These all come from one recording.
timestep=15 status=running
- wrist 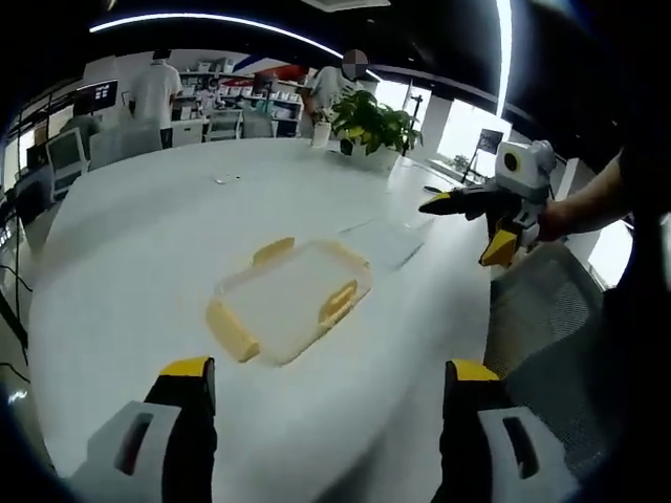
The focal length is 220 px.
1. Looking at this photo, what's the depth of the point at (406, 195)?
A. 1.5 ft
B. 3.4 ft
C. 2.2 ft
C.
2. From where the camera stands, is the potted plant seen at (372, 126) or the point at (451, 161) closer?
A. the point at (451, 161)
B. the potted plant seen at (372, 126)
B.
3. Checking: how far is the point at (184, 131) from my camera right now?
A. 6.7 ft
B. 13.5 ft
A.
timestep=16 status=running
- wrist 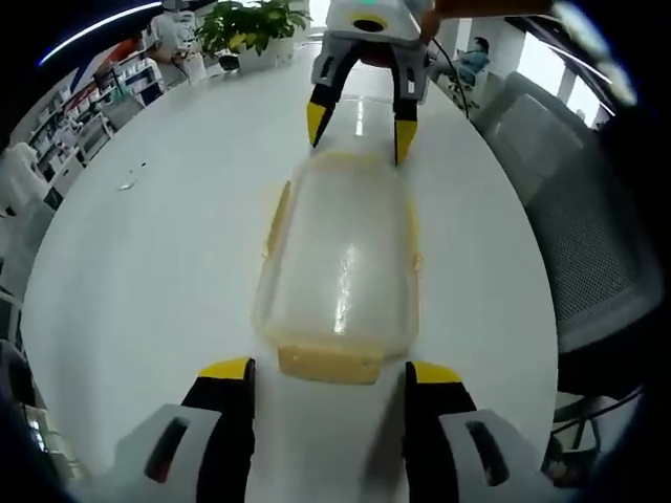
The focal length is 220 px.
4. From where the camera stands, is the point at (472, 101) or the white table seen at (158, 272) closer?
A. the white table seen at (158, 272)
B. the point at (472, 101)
A.
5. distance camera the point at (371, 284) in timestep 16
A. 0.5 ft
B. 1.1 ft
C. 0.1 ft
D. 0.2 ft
A.
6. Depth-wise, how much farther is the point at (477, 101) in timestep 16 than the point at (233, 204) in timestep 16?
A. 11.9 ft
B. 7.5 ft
B.
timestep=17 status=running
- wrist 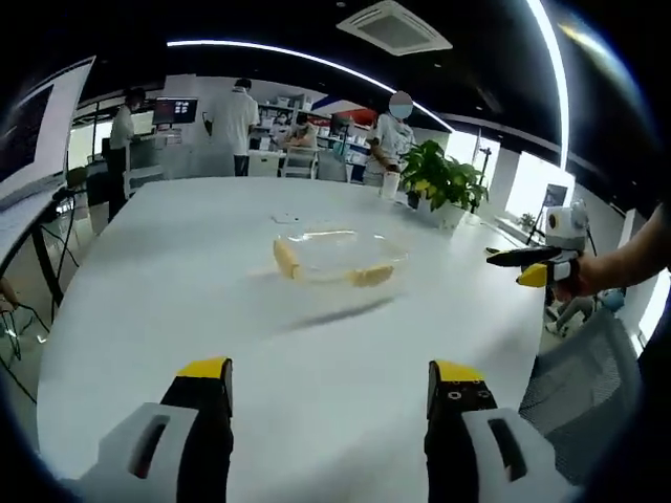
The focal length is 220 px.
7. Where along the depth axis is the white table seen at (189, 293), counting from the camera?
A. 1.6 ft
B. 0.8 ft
B.
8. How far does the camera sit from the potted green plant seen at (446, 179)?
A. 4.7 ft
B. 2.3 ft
B.
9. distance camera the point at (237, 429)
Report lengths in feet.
0.4 ft
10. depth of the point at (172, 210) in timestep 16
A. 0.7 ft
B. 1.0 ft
A.
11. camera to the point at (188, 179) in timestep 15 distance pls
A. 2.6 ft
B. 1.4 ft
B.
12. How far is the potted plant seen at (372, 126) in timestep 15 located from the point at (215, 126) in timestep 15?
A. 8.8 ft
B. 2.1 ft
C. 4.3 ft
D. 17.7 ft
A.
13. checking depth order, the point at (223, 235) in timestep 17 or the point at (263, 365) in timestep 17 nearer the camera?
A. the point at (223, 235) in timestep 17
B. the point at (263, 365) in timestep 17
B.
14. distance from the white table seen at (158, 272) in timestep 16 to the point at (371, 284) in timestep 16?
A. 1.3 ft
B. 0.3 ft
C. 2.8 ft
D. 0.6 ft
D.
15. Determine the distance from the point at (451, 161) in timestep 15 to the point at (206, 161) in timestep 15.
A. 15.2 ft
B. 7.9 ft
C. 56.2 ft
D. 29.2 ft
A.
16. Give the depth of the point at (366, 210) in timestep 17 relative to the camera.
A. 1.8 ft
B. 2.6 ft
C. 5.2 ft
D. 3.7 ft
B.
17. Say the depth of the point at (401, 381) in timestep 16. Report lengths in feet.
0.4 ft
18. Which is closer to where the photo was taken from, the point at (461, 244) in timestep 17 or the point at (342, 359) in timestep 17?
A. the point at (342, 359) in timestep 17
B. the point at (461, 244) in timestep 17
A.
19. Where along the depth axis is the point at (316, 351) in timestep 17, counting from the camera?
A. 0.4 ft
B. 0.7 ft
B.
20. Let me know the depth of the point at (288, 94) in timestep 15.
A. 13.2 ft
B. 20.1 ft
A.
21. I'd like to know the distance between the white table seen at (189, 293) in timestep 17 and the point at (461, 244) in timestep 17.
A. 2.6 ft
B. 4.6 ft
A.
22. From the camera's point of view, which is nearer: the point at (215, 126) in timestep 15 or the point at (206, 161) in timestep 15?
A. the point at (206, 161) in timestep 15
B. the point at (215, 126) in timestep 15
A.
